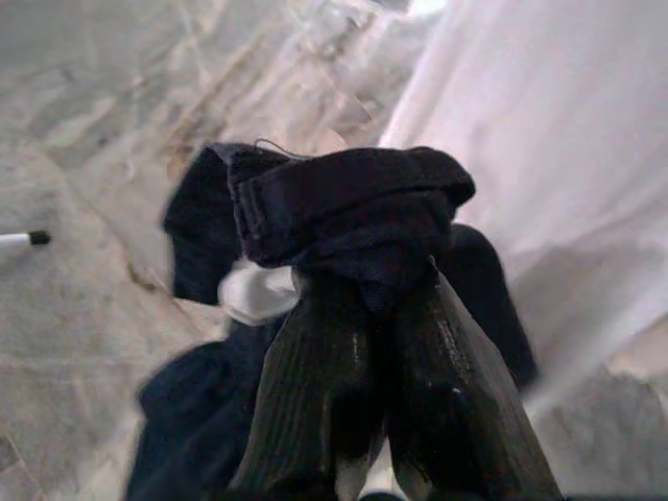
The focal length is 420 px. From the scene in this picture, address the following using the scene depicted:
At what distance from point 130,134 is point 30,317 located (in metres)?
0.432

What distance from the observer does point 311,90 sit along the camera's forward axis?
102.4cm

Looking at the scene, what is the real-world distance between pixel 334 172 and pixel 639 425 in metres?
0.848

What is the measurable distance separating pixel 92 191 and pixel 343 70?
2.119 ft

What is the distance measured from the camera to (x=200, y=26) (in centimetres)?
112.9

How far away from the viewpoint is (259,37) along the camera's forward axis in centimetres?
111.4

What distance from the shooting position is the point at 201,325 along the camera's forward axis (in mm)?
761

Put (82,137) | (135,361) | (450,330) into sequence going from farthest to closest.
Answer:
(82,137) → (135,361) → (450,330)

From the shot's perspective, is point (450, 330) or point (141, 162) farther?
point (141, 162)

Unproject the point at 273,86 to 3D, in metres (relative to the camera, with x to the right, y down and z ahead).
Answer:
(-0.145, -0.391, 1.026)

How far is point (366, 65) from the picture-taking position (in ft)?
3.517

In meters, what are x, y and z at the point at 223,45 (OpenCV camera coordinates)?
(-0.285, -0.524, 1.094)

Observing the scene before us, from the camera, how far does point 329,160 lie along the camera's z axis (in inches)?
2.96

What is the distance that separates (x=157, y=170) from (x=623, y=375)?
969 millimetres

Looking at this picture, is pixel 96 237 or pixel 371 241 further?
pixel 96 237

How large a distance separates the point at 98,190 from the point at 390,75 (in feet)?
2.376

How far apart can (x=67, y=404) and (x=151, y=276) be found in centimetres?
24.7

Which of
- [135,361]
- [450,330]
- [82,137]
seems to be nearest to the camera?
[450,330]

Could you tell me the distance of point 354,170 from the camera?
0.074 m

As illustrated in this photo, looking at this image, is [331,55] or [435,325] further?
[331,55]

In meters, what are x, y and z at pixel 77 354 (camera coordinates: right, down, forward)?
(-0.443, 0.184, 0.733)

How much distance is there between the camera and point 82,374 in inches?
28.23

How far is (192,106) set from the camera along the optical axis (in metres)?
0.987
